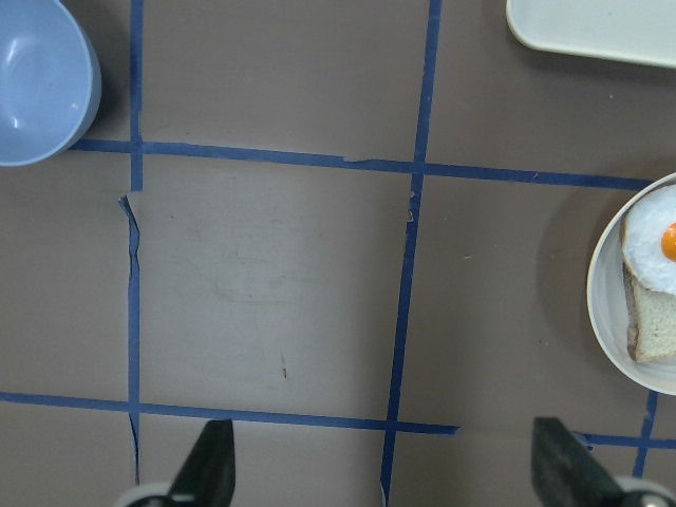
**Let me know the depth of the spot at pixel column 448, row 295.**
43.5 cm

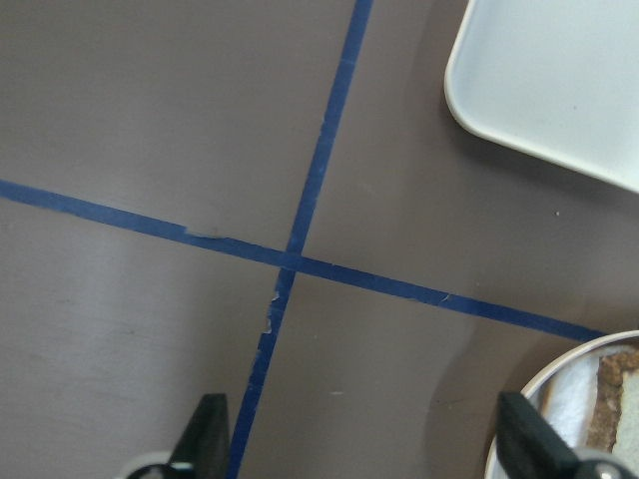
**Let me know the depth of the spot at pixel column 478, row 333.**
29.5 cm

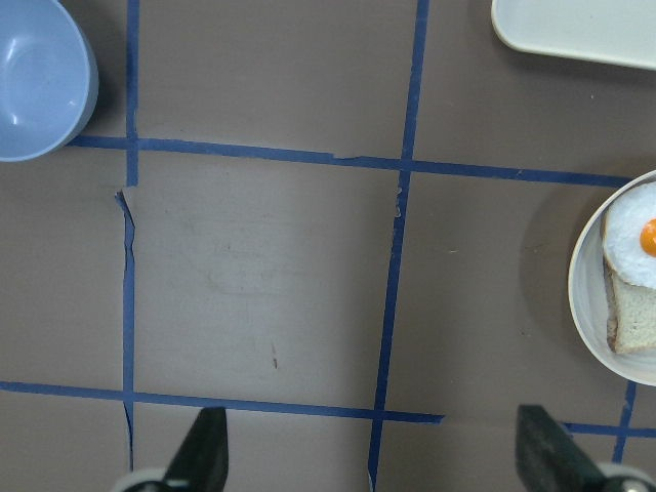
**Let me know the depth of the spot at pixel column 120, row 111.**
40.9 cm

